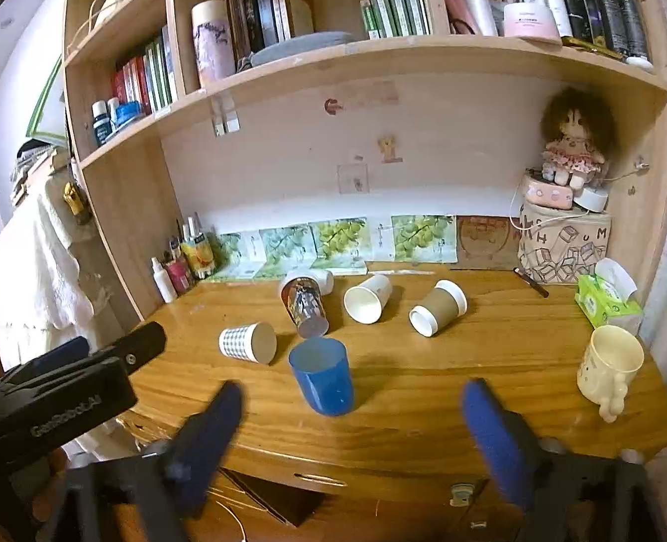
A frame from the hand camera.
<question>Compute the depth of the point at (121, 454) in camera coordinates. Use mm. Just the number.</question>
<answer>611</answer>
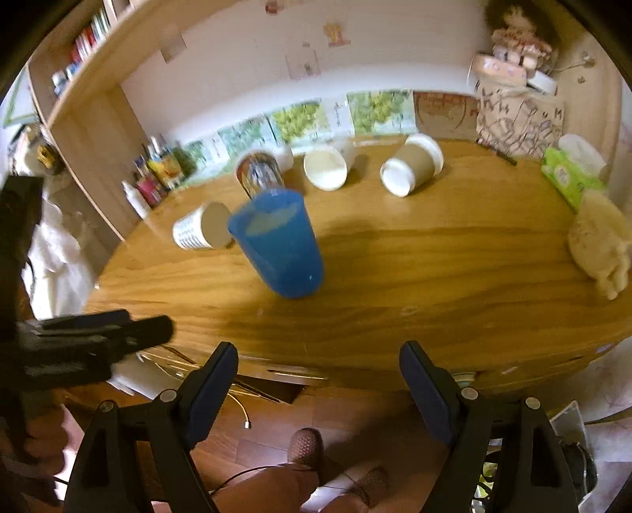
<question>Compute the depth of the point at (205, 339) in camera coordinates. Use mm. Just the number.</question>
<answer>253</answer>
